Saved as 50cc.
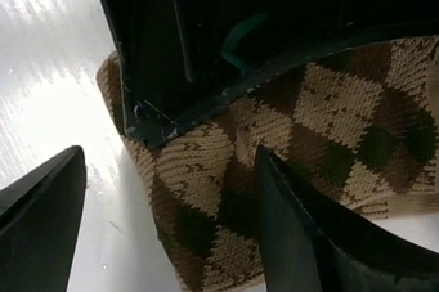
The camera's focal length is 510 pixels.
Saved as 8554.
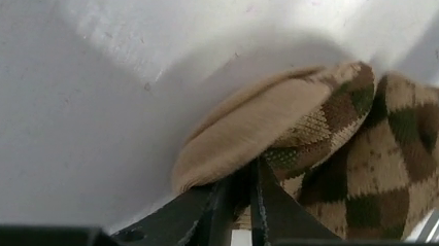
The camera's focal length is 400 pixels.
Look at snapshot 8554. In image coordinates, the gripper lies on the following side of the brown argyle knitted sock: left.
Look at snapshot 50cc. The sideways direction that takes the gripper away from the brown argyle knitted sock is left.
